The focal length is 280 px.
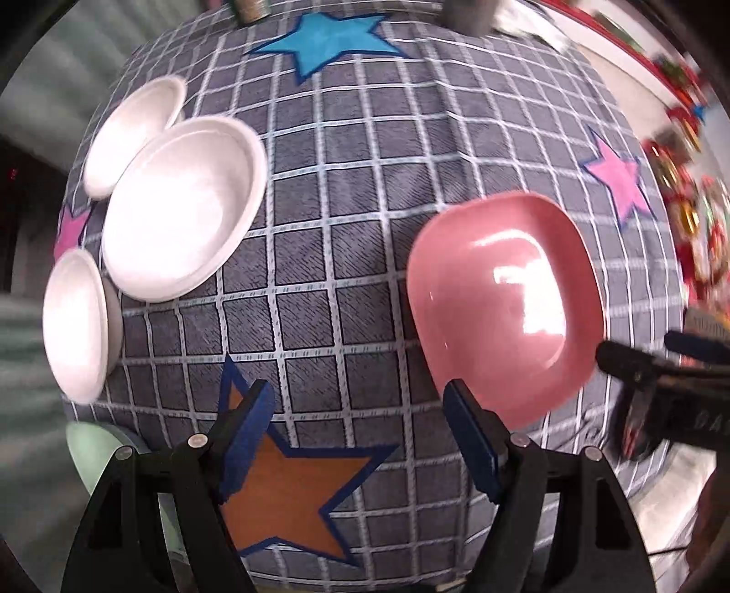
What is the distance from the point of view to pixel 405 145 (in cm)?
21.6

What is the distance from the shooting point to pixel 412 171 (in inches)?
8.46

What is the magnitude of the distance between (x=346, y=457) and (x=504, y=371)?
0.146m

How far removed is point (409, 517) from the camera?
0.197 meters

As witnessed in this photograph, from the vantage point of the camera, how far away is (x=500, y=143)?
0.222 metres

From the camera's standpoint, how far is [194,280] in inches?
6.39

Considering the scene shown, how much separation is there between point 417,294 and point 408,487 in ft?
0.530

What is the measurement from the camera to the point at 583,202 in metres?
0.213

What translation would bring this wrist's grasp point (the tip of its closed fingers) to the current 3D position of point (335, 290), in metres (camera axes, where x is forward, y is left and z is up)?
(0.076, 0.019, 0.048)

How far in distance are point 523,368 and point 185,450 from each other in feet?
0.773

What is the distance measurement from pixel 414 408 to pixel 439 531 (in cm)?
13.8

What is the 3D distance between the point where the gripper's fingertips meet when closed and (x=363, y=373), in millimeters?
75

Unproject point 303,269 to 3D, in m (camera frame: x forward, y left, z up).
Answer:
(0.206, 0.043, 0.029)

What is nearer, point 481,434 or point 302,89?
point 481,434

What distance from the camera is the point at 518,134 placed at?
221mm

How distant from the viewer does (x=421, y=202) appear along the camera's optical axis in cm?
21.3

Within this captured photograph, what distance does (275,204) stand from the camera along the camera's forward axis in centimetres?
20.8

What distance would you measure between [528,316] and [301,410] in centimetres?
19.9

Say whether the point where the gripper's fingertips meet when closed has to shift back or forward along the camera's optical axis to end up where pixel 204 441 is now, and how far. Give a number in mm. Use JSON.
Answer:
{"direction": "back", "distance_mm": 64}

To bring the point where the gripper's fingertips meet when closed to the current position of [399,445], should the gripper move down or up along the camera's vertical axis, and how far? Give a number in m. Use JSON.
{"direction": "down", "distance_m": 0.075}

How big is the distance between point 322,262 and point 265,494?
0.667 feet

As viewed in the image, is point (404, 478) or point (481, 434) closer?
point (481, 434)

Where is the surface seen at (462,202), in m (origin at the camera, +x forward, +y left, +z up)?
(0.216, -0.086, 0.090)

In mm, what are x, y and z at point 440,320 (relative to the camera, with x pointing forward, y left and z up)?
(206, -60, -9)
